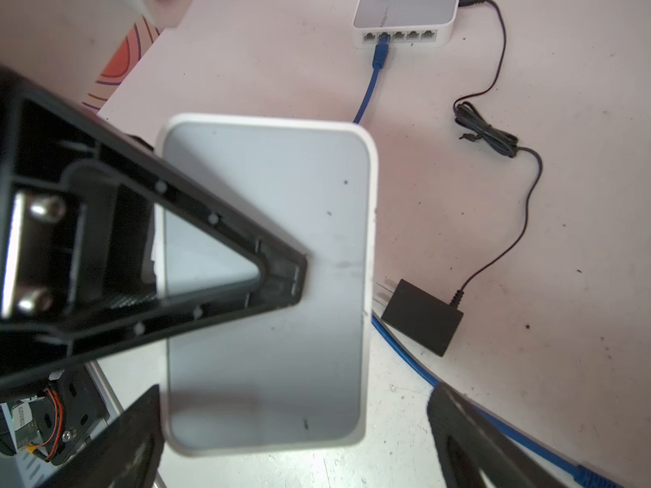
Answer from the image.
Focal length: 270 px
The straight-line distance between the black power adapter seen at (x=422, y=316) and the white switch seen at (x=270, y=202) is 0.171 meters.
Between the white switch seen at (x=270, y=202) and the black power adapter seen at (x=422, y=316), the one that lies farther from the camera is the black power adapter.
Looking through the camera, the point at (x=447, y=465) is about 0.090 meters away.
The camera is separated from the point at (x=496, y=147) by 0.256 meters.
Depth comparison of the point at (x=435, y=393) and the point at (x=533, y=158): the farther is the point at (x=533, y=158).
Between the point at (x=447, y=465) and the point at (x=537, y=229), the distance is 0.215 meters.
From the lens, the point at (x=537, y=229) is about 0.242 meters away.
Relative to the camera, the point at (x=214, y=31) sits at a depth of 0.386 meters.
